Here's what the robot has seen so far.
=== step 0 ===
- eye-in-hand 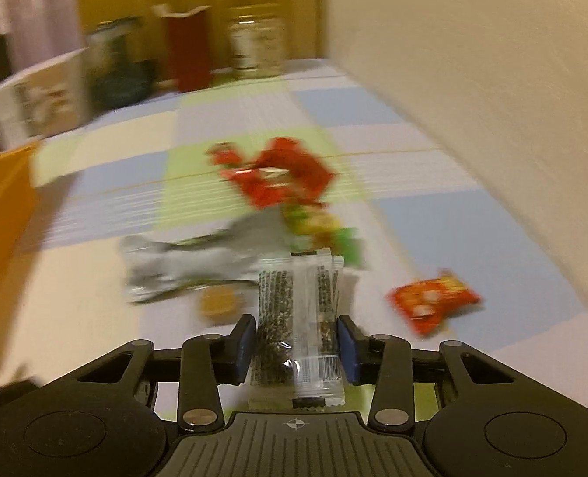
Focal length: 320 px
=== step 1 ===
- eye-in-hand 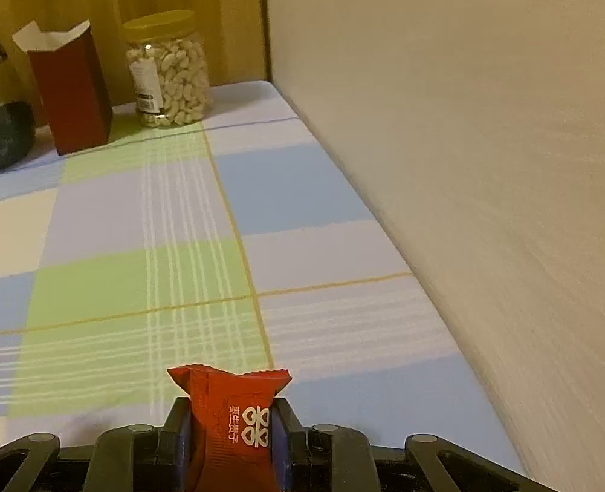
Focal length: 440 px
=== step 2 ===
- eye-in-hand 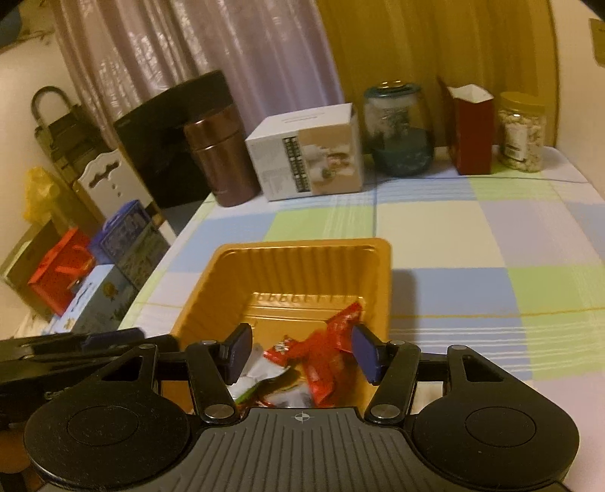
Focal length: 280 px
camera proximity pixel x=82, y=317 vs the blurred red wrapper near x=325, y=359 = blurred red wrapper near x=325, y=359
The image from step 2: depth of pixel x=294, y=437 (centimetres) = 5
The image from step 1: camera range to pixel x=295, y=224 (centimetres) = 38
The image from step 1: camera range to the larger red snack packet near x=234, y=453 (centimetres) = 12
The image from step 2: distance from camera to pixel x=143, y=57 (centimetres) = 115
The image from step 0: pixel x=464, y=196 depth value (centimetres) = 27
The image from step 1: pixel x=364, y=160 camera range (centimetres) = 40
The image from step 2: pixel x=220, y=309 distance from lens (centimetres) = 33
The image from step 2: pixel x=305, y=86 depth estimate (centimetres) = 122
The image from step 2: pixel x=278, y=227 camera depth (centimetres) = 47
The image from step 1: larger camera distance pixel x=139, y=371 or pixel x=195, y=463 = pixel x=139, y=371
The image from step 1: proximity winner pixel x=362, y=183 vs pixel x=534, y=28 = pixel x=534, y=28
